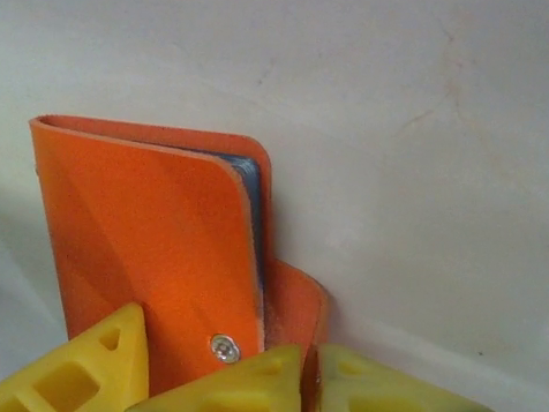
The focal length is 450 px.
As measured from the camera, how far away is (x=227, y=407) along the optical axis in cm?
7.4

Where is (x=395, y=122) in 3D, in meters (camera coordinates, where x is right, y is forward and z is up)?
(0.024, 0.089, 0.016)

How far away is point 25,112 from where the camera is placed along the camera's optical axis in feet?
0.464

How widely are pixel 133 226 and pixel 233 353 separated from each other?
0.128 feet

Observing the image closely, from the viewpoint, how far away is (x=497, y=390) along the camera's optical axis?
0.095 meters

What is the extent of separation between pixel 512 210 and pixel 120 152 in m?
0.085

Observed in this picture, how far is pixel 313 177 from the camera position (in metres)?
0.101

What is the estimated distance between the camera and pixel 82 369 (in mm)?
103

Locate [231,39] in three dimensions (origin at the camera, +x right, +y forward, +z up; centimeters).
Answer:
(-0.9, 10.0, 3.7)

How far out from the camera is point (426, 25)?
0.264 feet

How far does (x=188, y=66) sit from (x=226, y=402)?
74 mm

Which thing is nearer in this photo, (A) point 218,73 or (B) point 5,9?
(A) point 218,73

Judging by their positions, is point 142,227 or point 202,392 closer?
point 202,392

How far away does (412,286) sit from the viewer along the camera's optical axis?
0.098m

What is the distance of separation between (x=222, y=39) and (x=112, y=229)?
54mm

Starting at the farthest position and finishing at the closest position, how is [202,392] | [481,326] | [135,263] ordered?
[135,263]
[481,326]
[202,392]

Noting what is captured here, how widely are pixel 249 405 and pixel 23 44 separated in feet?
0.391

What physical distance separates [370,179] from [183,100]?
1.96 inches

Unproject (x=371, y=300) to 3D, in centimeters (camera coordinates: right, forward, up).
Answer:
(2.3, 10.4, -2.2)

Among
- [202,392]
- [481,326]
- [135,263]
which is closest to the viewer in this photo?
[202,392]

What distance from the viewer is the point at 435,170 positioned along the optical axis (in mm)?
88

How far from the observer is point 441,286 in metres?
0.094

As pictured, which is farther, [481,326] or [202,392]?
[481,326]
